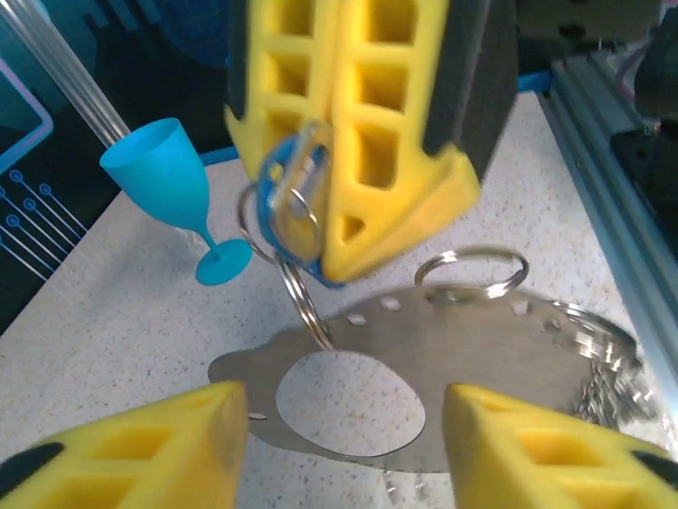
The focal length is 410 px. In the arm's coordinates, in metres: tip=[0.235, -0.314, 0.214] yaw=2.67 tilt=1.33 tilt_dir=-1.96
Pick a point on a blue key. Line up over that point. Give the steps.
Blue key: pixel (284, 207)
Spot straight below the gripper: below the picture
Error right in the picture ≈ 0.001 m
Error up in the picture ≈ 0.023 m
Picture right, in the arm's axes = (cos(yaw), sin(yaw)) = (cos(2.67), sin(2.67)) = (-0.891, 0.454)
Picture up, in the arm's axes = (-sin(yaw), cos(yaw)) = (-0.454, -0.891)
Move = error right × picture right + error up × picture up = 0.001 × (-0.891, 0.454) + 0.023 × (-0.454, -0.891) = (-0.011, -0.020) m
Target = tip + move = (0.235, -0.314) + (-0.011, -0.020) = (0.224, -0.334) m
Length of the move = √((-0.011)² + (-0.020)²) = 0.023 m
Lined up before the move (within 0.02 m)? 0.023 ≥ 0.02, so no
